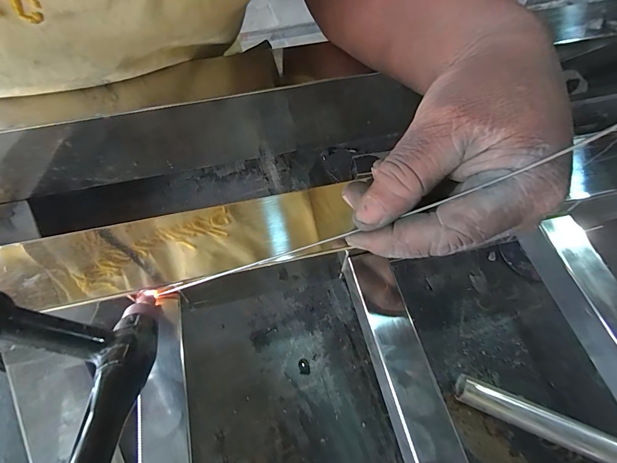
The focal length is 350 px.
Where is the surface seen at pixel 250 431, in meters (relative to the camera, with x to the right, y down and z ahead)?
(-0.046, 0.156, 0.269)

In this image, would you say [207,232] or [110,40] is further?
[207,232]

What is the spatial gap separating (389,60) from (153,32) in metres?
0.154

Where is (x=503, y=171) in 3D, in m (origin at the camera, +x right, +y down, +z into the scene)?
(0.081, -0.025, 0.148)

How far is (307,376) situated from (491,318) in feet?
0.563

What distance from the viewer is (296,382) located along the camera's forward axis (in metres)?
0.286

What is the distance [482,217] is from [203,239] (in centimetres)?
28.5

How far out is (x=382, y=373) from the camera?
19.7 centimetres

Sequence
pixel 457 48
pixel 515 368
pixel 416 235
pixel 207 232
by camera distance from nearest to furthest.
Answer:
pixel 416 235 → pixel 457 48 → pixel 515 368 → pixel 207 232

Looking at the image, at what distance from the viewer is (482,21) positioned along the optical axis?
0.192 meters

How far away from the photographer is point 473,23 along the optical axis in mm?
196

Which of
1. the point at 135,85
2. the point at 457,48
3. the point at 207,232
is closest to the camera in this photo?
the point at 457,48

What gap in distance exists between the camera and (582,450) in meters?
0.264

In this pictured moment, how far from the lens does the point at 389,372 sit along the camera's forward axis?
0.192m

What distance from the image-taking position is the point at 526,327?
317 millimetres

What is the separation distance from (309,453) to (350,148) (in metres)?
0.301

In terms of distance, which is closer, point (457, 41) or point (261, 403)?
point (457, 41)

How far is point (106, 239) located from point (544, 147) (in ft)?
1.194

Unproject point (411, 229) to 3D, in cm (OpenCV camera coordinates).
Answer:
(4.5, -0.1, 15.5)

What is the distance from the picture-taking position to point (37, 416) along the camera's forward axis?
0.727ft

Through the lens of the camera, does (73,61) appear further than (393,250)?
Yes

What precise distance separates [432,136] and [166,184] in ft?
0.972

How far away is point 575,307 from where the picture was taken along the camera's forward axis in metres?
0.227
